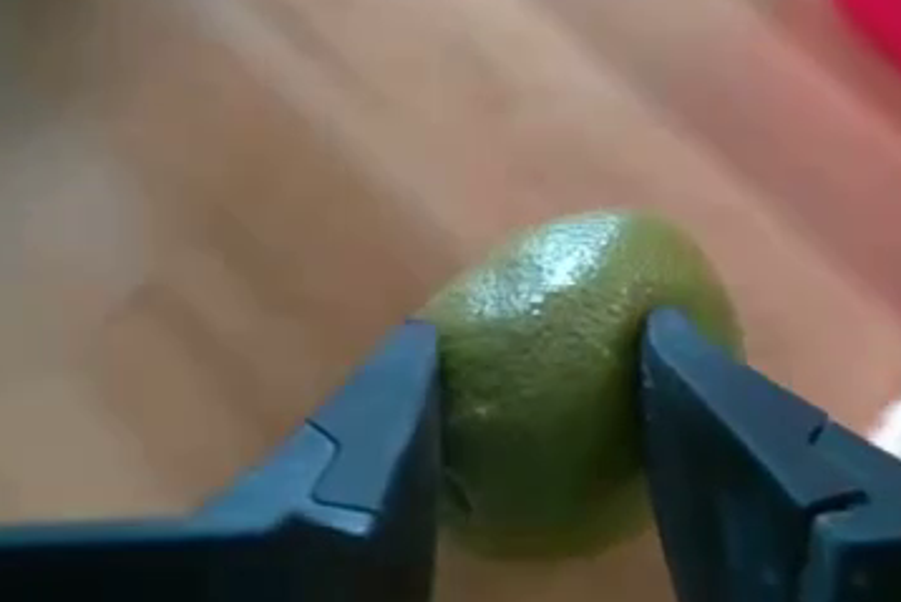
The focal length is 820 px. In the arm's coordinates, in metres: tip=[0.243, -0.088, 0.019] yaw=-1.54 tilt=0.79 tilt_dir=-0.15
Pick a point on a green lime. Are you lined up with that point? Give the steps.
Green lime: at (547, 379)
Where the gripper would land if lowered vertically: (560, 353)
Gap right in the picture ≈ -0.004 m
Gap up in the picture ≈ -0.005 m
Picture right, in the arm's axes = (cos(yaw), sin(yaw)) = (cos(-1.54), sin(-1.54)) = (0.031, -1.000)
Picture up, in the arm's axes = (-sin(yaw), cos(yaw)) = (1.000, 0.031)
Move = gap right · picture right + gap up · picture up = -0.004 · (0.031, -1.000) + (-0.005) · (1.000, 0.031) = (-0.005, 0.004) m
Goal = tip + move = (0.243, -0.088) + (-0.005, 0.004) = (0.238, -0.084) m
Distance to move = √((-0.005)² + 0.004²) = 0.006 m
Lined up (within 0.02 m)? 0.006 < 0.02, so yes
